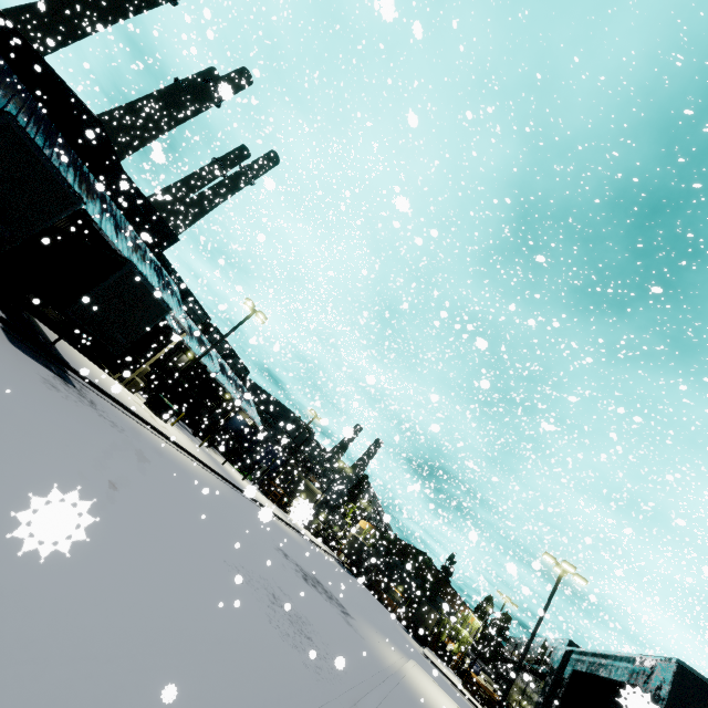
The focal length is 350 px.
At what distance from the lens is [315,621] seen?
1292 centimetres

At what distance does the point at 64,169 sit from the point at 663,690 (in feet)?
97.4

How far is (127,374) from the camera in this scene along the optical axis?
6414 millimetres

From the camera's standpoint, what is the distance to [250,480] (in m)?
43.2

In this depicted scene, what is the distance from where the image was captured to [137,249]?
981 inches

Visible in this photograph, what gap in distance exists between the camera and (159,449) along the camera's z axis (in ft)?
54.2

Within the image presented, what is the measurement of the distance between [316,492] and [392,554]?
2272cm

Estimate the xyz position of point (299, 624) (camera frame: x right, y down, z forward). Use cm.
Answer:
(-169, 837, 1095)

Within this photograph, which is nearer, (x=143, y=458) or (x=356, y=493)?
(x=143, y=458)

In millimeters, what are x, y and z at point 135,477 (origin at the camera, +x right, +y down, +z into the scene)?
(-6331, 3574, 10258)

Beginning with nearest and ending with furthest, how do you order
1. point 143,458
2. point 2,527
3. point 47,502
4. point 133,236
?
point 2,527 → point 47,502 → point 143,458 → point 133,236

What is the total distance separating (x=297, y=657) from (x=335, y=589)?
1862 cm

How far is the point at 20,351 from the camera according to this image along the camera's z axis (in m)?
11.7

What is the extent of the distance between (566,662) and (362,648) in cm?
791

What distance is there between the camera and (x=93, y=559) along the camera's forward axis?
17.6 feet

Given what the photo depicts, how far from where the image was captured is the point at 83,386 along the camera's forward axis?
14.8m

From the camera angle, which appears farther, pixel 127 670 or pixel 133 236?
pixel 133 236

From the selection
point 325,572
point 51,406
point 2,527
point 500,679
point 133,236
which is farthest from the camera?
point 500,679

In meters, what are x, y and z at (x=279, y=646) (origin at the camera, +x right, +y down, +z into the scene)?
(-1.74, 6.82, 8.25)

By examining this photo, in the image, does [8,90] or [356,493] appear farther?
[356,493]

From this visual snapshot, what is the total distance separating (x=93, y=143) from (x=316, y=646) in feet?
96.6

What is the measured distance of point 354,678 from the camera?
10828 millimetres

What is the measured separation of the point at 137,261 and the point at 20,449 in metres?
20.6
